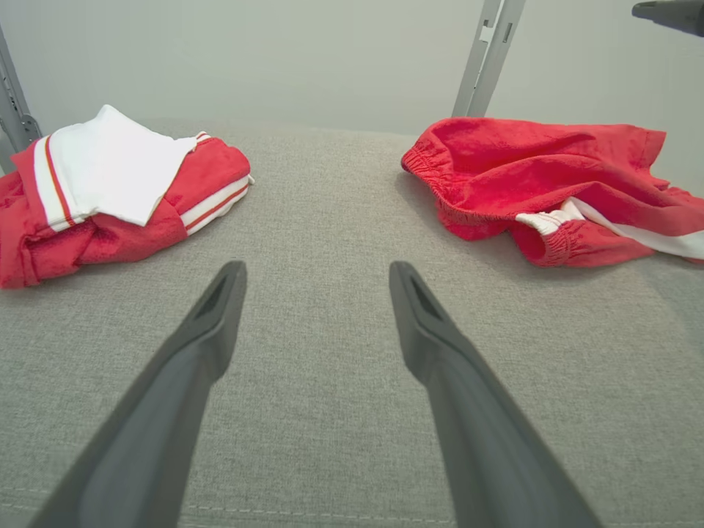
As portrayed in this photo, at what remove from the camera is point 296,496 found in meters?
0.178

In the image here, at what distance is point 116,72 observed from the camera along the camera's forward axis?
692 millimetres

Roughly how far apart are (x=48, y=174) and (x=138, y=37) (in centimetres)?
63.0

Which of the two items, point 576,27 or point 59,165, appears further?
point 576,27

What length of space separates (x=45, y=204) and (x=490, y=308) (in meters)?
0.309

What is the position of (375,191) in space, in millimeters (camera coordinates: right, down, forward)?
(23, -72, 358)

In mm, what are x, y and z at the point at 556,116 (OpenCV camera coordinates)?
(452, -329, 833)

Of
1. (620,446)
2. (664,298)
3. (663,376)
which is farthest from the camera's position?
(664,298)

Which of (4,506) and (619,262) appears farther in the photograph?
(619,262)

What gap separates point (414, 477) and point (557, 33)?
86.5 cm

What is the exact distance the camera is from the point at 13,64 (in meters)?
0.653

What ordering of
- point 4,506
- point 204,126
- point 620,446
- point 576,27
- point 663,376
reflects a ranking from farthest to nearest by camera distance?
point 576,27 → point 204,126 → point 663,376 → point 620,446 → point 4,506

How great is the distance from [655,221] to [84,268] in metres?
0.451

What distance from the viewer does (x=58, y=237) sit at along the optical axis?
0.207 meters

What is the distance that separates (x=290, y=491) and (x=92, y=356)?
13.6 centimetres

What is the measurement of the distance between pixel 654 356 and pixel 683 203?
0.170 m

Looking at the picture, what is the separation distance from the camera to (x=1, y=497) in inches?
5.92

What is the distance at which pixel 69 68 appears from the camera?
0.675 metres

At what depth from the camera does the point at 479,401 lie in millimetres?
68

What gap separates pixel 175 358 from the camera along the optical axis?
67mm

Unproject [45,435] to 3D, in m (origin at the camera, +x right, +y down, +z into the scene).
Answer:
(-0.159, 0.091, 0.166)

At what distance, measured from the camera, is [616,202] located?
1.064 feet

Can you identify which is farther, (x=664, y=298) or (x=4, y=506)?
(x=664, y=298)
